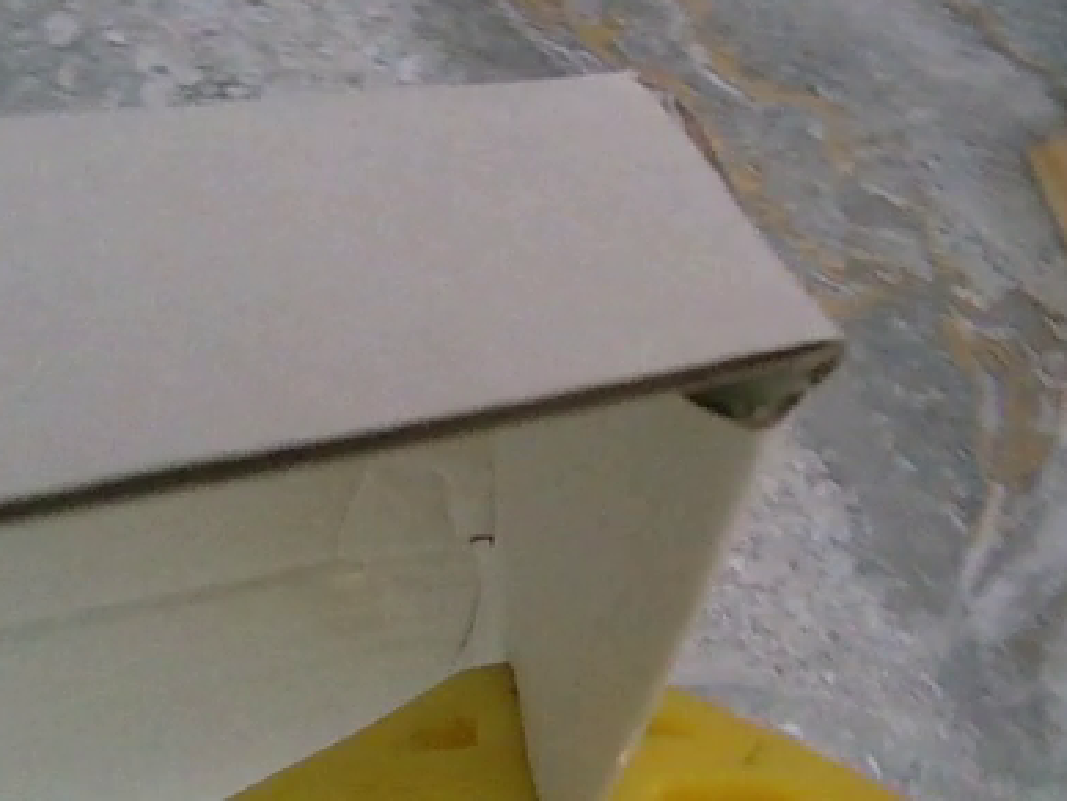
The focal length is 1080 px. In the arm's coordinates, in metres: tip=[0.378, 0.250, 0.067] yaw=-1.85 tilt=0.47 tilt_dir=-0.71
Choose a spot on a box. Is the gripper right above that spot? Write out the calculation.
Box: pixel (111, 452)
Spot straight below the gripper: (479, 610)
Offset right in the picture ≈ -0.027 m
Offset up in the picture ≈ 0.032 m
Picture right, in the arm's axes = (cos(yaw), sin(yaw)) = (cos(-1.85), sin(-1.85)) = (-0.276, -0.961)
Picture up, in the arm's axes = (-sin(yaw), cos(yaw)) = (0.961, -0.276)
Move = offset right × picture right + offset up × picture up = -0.027 × (-0.276, -0.961) + 0.032 × (0.961, -0.276) = (0.038, 0.017) m
Target = tip + move = (0.378, 0.250) + (0.038, 0.017) = (0.416, 0.267) m
Distance to move = √(0.038² + 0.017²) = 0.042 m
Lined up (within 0.02 m)? 0.042 ≥ 0.02, so no
